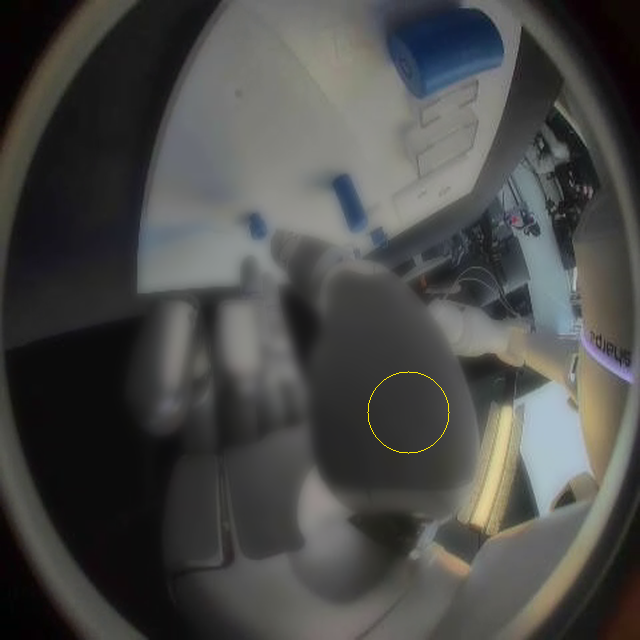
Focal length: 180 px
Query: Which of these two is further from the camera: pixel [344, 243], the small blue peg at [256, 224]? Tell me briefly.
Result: Pixel [344, 243], by depth.
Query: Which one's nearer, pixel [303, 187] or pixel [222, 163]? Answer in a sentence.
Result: Pixel [222, 163] is closest.
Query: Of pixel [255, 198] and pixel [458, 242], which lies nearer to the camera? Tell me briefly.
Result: pixel [255, 198]
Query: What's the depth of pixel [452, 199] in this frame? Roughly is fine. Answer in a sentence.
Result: That's 254 mm.
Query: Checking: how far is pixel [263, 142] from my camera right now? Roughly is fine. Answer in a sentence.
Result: Its depth is about 86 mm.
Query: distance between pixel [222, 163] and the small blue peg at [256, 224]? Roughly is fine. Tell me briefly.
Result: Looks like 46 mm.
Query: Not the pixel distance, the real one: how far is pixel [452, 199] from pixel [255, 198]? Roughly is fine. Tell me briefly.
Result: Roughly 350 mm in a straight line.
